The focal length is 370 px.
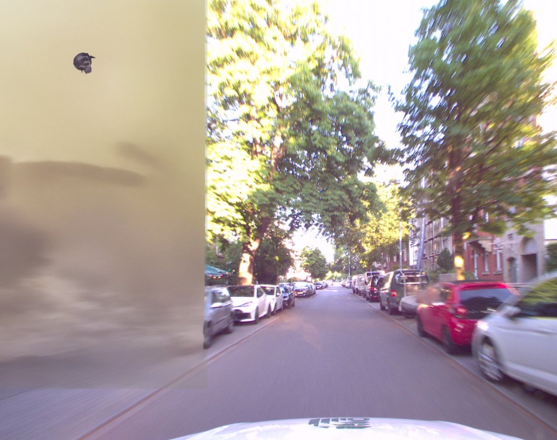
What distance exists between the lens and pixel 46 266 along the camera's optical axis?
69.1ft

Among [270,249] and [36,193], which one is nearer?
[36,193]

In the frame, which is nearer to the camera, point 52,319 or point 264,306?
point 52,319

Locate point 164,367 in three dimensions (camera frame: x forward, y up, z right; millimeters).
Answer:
(6891, -2652, -2035)

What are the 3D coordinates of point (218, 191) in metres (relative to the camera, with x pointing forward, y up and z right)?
(15.22, 1.03, -2.18)

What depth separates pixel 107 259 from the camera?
26.2 meters

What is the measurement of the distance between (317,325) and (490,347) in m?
7.77

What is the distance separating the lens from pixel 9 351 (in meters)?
9.04

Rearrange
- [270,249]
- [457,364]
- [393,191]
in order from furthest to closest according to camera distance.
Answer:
[270,249], [393,191], [457,364]

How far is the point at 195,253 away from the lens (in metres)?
37.1

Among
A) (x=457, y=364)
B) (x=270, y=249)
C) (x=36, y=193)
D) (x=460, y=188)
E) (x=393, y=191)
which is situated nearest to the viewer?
(x=457, y=364)

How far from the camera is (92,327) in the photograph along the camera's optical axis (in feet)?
42.4

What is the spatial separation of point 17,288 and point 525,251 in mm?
26652

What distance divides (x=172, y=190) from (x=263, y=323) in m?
6.33

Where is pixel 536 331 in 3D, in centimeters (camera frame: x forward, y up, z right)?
(378, -123, 296)

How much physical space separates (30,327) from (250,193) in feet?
28.6

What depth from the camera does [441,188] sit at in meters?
14.1

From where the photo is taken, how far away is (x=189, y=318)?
8350 millimetres

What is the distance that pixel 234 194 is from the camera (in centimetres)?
1600

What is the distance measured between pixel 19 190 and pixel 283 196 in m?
9.31

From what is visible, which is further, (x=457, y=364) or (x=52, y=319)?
(x=52, y=319)

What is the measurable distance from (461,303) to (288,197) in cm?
1222

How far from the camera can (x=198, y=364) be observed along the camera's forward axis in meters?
7.01
